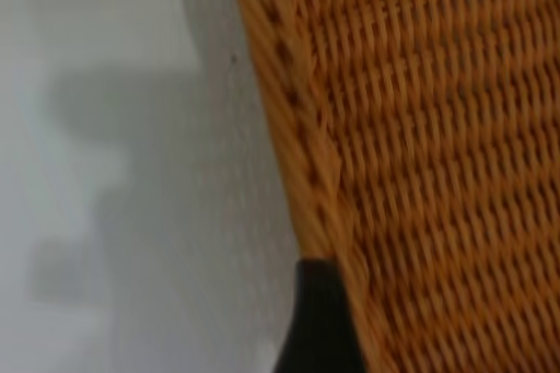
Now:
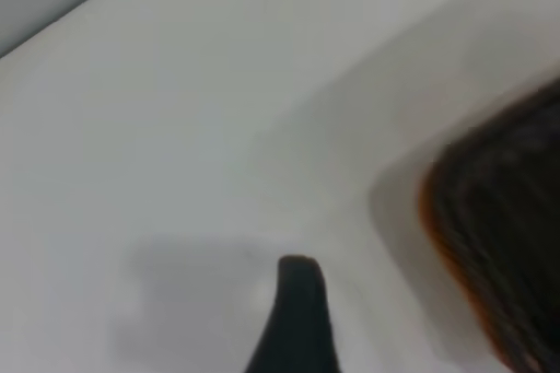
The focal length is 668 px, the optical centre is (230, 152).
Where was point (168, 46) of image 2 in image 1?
out of view
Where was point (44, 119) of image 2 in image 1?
out of view
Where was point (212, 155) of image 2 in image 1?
out of view
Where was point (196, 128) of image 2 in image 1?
out of view
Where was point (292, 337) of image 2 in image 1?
on the gripper
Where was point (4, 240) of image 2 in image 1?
out of view
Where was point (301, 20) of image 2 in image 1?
out of view
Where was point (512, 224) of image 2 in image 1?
out of view
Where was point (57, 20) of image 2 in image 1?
out of view
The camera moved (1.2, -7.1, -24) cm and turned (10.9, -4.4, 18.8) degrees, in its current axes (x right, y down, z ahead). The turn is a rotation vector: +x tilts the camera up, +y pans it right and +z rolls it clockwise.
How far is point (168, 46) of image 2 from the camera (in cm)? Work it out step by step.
Match in image 1: out of view, so can't triangulate
Depth ≈ 58.0 cm
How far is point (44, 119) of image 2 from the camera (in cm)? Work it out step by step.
Match in image 1: out of view, so can't triangulate
Depth ≈ 57.1 cm
